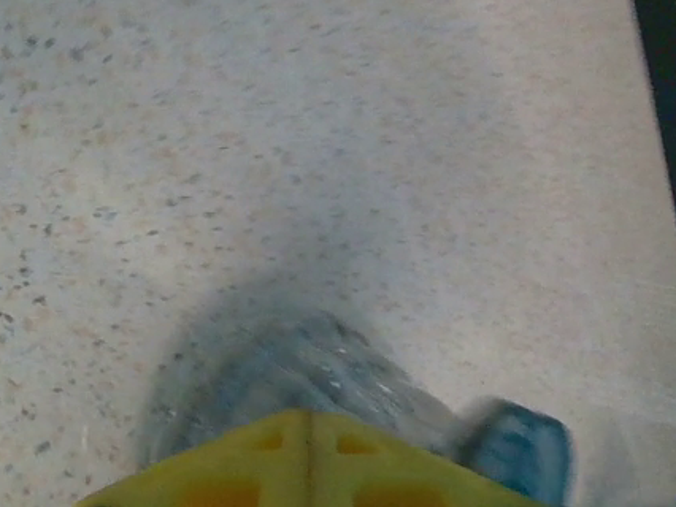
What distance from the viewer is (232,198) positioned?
0.21 metres

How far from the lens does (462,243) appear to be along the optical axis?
1.090ft

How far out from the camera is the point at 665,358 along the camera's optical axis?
67.1cm

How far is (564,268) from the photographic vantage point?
43.7 cm

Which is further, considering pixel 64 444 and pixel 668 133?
pixel 668 133

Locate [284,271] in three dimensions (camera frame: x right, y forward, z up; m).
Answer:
(-0.021, 0.238, -0.007)

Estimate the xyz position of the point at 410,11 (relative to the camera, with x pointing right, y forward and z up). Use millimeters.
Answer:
(32, 270, 107)

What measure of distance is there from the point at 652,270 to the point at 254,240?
0.49m

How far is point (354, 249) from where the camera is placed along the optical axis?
0.876ft

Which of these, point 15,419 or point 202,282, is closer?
point 15,419

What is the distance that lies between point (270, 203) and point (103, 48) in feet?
0.27

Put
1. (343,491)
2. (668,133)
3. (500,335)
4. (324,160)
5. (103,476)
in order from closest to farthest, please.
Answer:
(343,491) < (103,476) < (324,160) < (500,335) < (668,133)

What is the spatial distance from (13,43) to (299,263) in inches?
5.06

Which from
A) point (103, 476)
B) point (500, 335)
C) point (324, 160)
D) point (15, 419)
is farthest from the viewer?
point (500, 335)

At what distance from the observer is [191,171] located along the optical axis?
0.20 meters

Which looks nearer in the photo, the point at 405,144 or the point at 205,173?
the point at 205,173

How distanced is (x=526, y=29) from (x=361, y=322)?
0.20m

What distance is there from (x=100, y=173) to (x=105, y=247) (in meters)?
0.02

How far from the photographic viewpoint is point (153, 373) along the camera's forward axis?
0.20 meters

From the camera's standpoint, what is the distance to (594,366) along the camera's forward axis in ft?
1.68

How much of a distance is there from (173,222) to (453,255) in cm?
17.2

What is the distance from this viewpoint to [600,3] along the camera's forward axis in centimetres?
41.7

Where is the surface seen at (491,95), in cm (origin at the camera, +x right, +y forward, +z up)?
(8.1, 33.1, 8.4)
